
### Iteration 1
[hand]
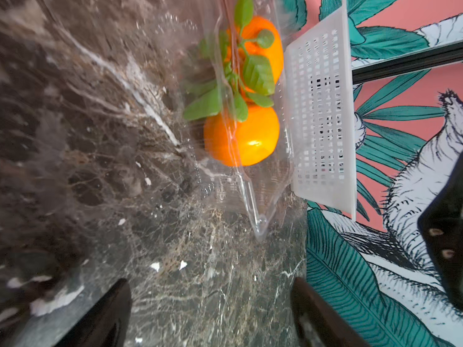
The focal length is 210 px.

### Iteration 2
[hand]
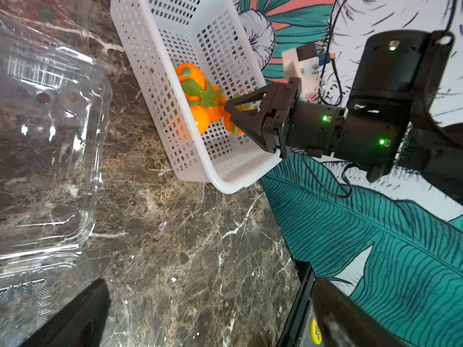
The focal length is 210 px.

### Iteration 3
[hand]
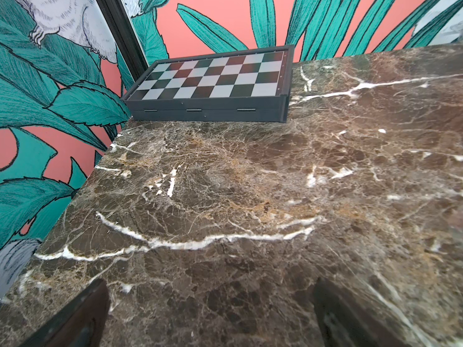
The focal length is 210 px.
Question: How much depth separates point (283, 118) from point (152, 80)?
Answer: 2.5 inches

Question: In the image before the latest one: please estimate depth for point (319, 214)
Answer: 22.3 inches

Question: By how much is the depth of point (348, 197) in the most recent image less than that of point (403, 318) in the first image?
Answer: 12.3 inches

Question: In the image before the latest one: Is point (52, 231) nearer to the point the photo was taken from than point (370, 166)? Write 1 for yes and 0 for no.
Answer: 1

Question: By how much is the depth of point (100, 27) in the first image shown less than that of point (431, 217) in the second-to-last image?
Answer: 13.7 inches

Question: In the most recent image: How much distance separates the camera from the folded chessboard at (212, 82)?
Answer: 11.6 inches

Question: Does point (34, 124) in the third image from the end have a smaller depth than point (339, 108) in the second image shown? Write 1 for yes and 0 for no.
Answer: 1

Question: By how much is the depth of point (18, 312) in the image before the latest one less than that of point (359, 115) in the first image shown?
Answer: 19.2 inches

